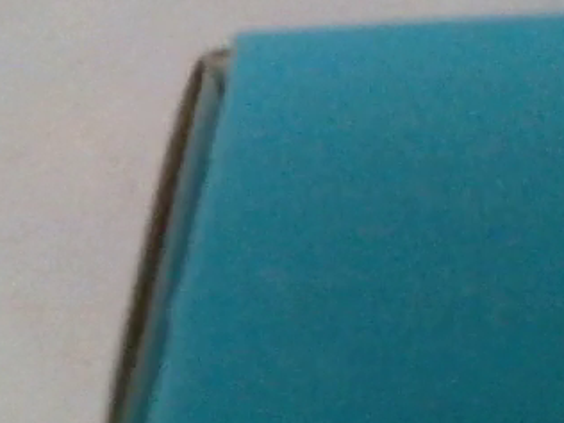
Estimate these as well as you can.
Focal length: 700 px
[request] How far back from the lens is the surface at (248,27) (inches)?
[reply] 6.6 inches.
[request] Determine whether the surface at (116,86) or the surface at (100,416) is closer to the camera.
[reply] The surface at (100,416) is nearer.
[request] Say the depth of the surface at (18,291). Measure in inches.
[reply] That's 6.2 inches.
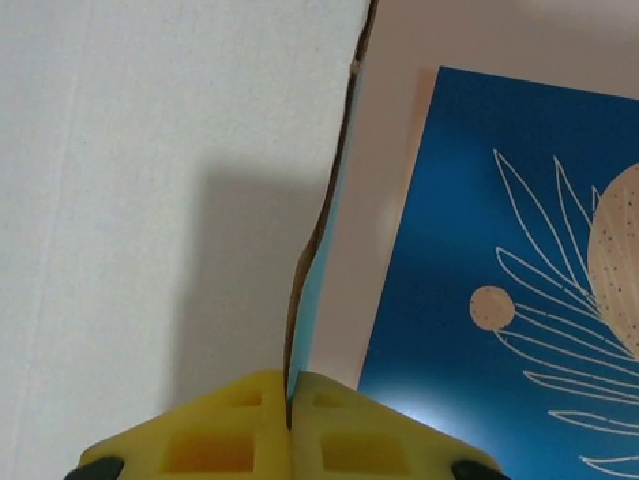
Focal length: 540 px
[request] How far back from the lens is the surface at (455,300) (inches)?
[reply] 18.1 inches.
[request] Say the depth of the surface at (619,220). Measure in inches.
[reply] That's 17.2 inches.
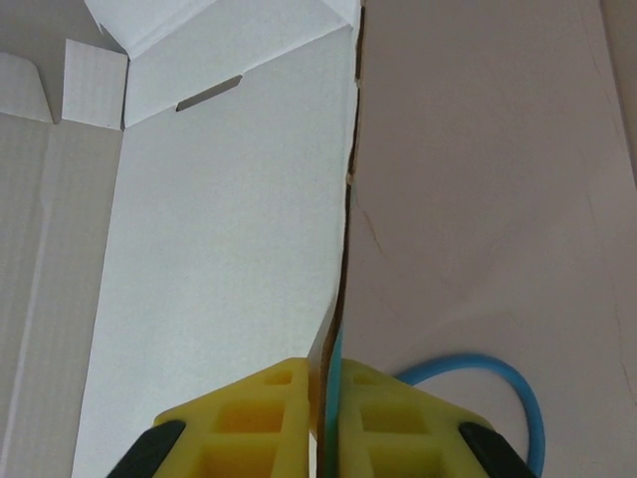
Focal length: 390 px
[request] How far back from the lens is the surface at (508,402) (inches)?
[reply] 10.3 inches.
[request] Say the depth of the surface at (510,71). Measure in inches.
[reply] That's 11.7 inches.
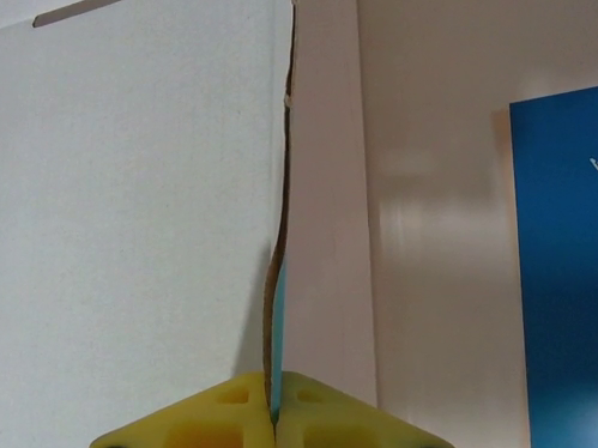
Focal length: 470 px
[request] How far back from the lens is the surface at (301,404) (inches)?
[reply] 3.0 inches.
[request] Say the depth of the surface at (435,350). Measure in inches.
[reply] That's 19.1 inches.
